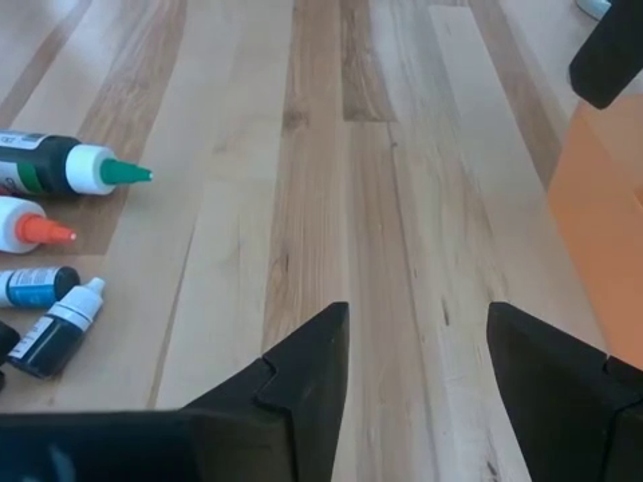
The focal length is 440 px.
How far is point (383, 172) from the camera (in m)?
0.287
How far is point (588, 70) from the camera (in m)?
0.199
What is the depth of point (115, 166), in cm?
24.2
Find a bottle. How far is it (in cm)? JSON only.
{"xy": [30, 162], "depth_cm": 22.7}
